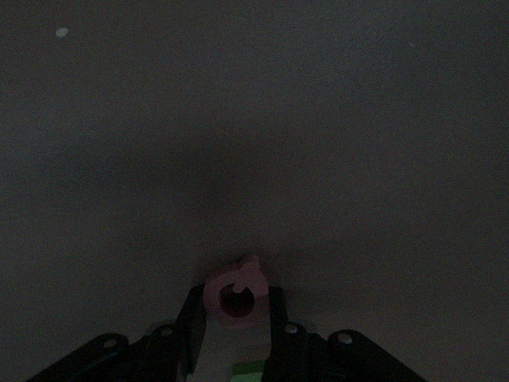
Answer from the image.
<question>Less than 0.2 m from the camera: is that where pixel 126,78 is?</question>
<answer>yes</answer>
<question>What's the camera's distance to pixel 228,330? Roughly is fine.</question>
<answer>0.16 m</answer>
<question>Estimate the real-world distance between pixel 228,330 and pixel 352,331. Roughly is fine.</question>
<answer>0.07 m</answer>
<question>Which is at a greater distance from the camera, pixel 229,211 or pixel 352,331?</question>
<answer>pixel 229,211</answer>
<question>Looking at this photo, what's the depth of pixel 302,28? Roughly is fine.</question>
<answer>0.12 m</answer>
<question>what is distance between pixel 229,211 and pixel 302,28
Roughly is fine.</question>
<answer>0.08 m</answer>
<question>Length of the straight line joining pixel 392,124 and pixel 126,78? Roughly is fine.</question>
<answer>0.12 m</answer>
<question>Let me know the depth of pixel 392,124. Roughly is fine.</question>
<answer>0.13 m</answer>
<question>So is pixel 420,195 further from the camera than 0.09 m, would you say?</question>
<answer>yes</answer>
